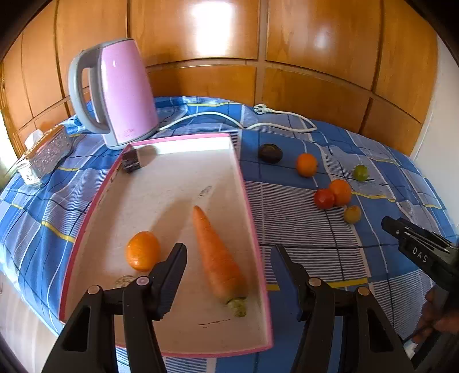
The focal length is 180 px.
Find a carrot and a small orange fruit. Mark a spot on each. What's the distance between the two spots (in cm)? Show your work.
Carrot: pixel (227, 280), depth ≈ 12.3 cm
Small orange fruit: pixel (142, 248), depth ≈ 14.0 cm
Gap in the image plane ≈ 7.7 cm
Depth gap = 14.0 − 12.3 = 1.7 cm
Straight-line distance = √(gap in the image plane² + depth gap²) = √(7.7² + 1.7²) = 7.9 cm
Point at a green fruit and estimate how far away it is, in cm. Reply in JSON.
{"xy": [361, 171], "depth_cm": 26.4}
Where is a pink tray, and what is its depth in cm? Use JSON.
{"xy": [184, 172], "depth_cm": 25.6}
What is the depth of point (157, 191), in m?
0.229
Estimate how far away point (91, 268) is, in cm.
14.0
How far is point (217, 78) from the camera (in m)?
0.412
